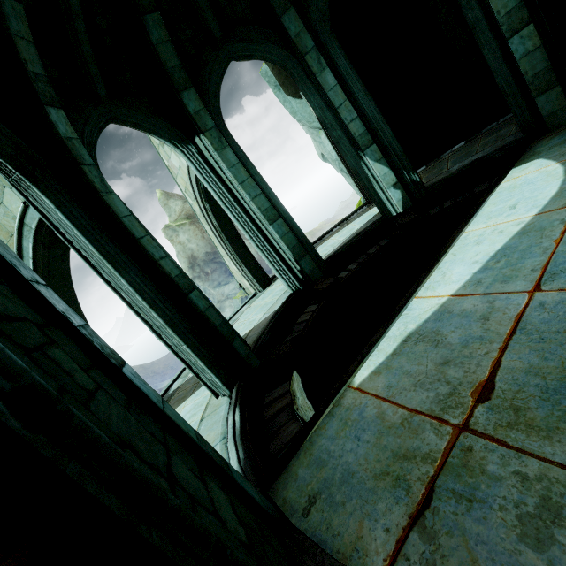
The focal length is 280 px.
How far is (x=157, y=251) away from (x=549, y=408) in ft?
17.2

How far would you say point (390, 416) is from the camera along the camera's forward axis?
8.77ft

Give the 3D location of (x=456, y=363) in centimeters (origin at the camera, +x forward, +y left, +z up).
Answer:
(267, -164, -76)

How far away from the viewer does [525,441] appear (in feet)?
6.05

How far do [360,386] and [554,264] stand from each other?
7.73 ft

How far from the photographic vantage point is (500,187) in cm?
512

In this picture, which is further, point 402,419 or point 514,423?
point 402,419

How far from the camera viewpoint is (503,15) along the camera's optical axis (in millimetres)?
5102

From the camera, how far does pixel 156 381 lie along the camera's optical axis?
202 feet

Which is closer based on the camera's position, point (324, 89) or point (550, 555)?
point (550, 555)

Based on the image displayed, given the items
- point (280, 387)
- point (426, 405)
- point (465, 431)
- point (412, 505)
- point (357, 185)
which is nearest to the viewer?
point (412, 505)

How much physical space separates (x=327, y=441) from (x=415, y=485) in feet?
3.30

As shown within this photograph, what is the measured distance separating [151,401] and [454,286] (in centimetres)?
362

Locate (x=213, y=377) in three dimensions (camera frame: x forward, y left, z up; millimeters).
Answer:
(5031, 1234, -1674)

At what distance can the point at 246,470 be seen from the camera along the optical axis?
324 cm

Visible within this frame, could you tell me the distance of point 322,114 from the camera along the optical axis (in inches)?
292

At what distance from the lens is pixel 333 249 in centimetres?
905

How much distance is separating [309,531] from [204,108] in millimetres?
7653

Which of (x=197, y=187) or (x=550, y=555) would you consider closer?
(x=550, y=555)

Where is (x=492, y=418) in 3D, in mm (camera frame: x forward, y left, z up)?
(2086, -1542, -1001)

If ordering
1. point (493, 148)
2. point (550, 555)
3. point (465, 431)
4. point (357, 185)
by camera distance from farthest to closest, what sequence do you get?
point (357, 185) → point (493, 148) → point (465, 431) → point (550, 555)

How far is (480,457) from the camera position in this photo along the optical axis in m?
1.93

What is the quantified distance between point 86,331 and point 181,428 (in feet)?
3.10
